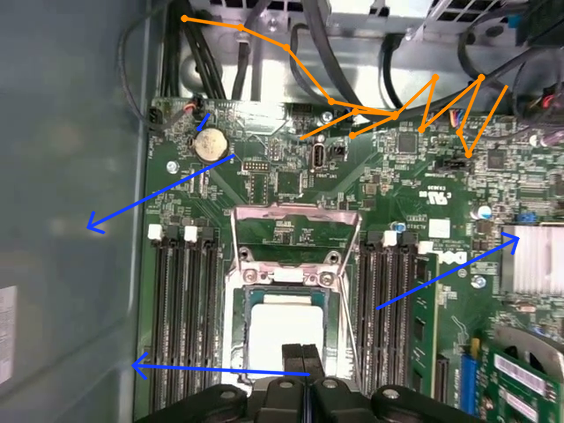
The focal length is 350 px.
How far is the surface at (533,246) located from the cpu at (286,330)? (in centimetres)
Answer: Just about 15.9 cm.
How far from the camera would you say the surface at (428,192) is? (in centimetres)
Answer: About 22.0 cm from the camera.
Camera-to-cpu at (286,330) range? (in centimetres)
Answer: Approximately 20.7 cm.
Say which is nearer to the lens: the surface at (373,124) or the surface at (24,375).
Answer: It looks like the surface at (24,375) is nearer.
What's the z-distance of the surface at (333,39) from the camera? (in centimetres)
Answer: Depth: 23.5 cm.
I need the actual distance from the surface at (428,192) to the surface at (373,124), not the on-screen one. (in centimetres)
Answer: Just about 5.5 cm.
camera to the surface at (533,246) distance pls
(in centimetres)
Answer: It's roughly 21.2 cm from the lens.
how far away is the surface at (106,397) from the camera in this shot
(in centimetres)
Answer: Maybe 18.6 cm.
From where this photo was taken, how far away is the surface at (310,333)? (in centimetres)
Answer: 20.7 cm or so.
